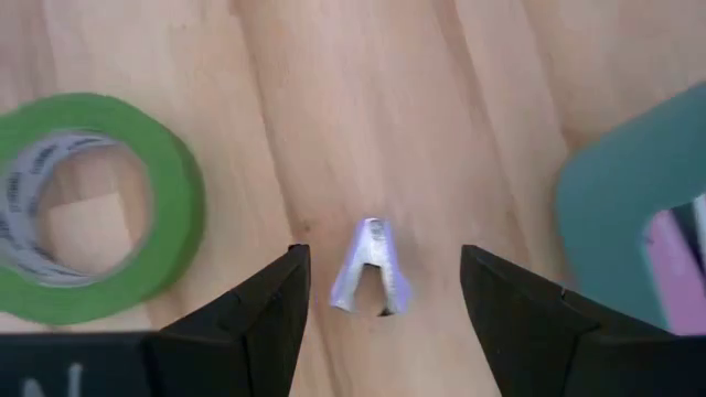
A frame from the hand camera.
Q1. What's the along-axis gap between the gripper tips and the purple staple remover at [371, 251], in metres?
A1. about 0.089 m

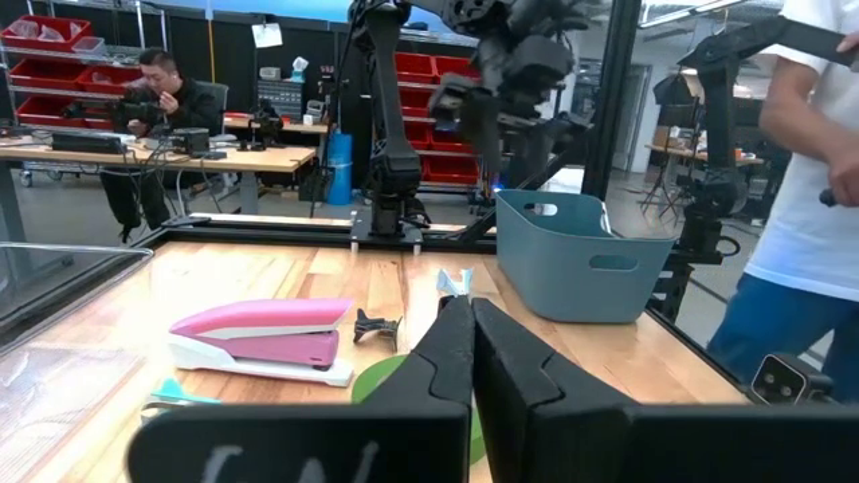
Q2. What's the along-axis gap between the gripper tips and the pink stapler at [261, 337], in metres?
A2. about 0.241 m

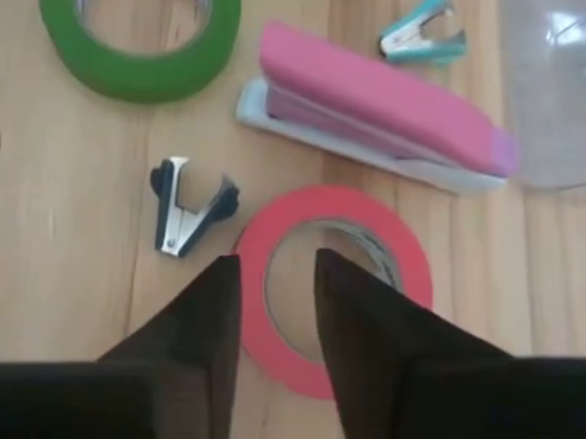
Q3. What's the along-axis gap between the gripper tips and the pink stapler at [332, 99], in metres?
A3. about 0.129 m

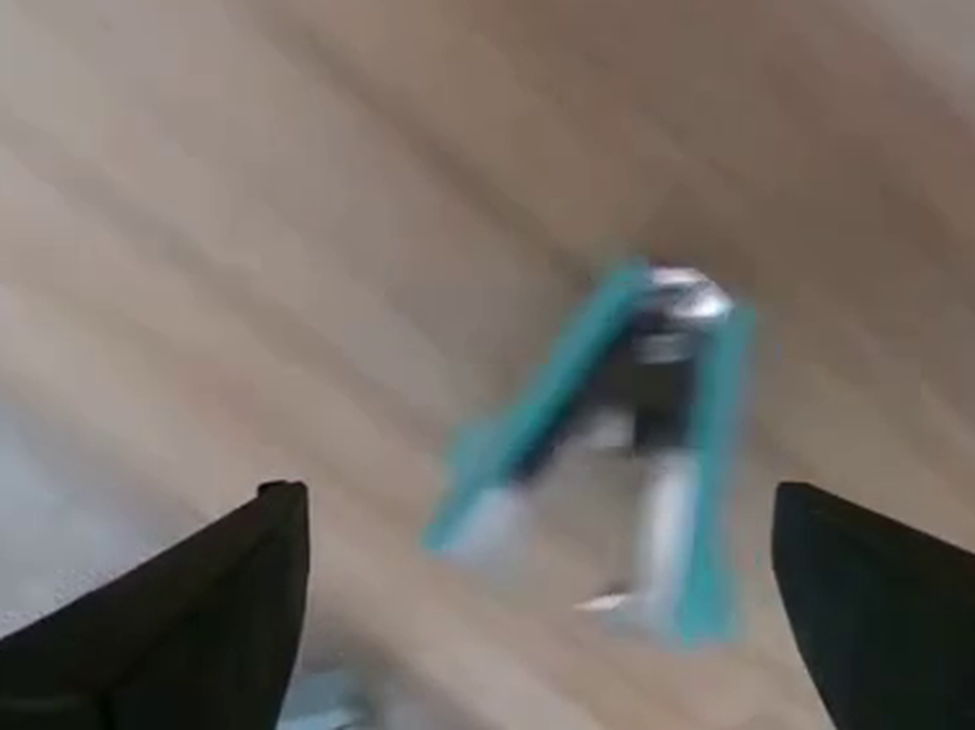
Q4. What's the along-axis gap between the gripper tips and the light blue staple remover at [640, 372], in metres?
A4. about 0.014 m

